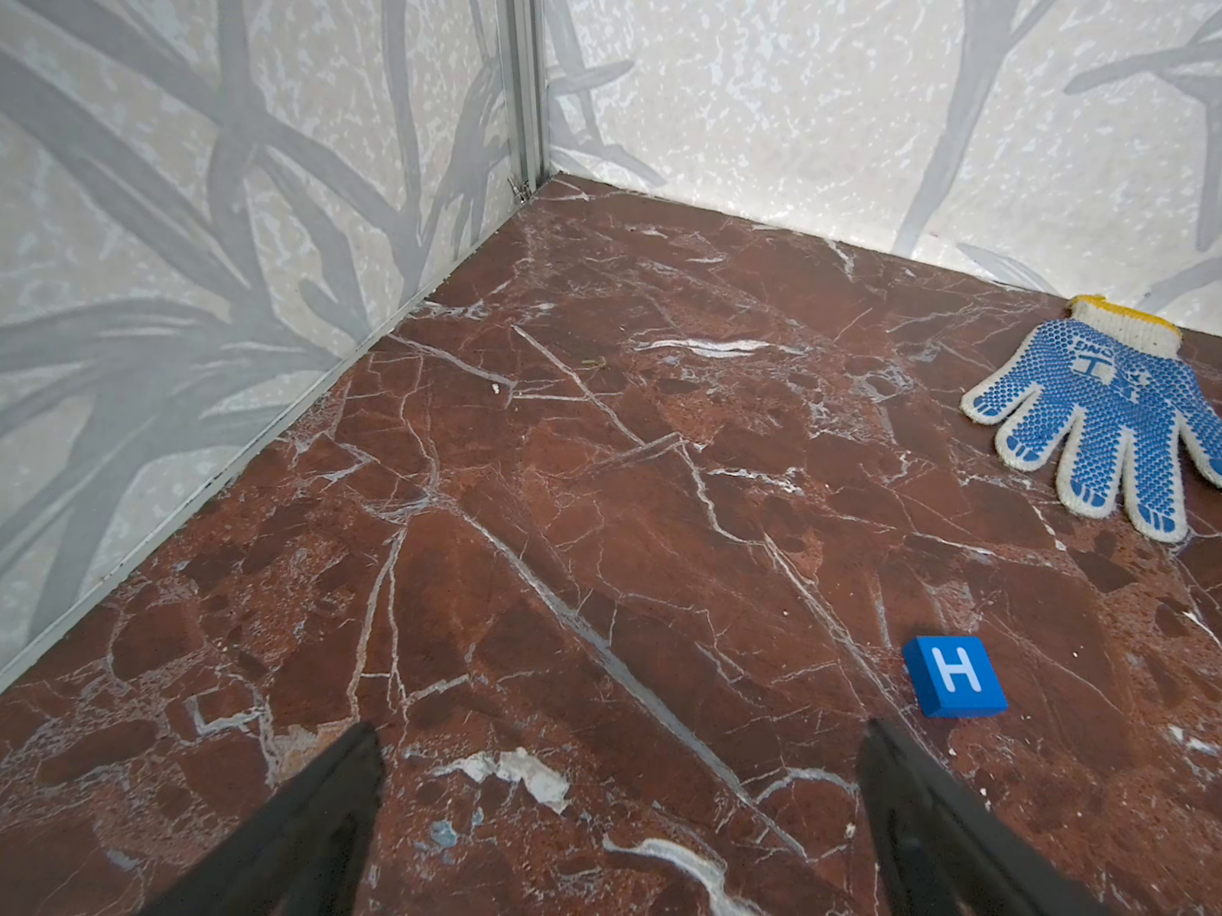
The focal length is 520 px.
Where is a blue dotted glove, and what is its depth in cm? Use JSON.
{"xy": [1095, 384], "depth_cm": 35.9}
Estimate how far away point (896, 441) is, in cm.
32.9
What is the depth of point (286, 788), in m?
0.075
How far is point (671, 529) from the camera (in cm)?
28.3
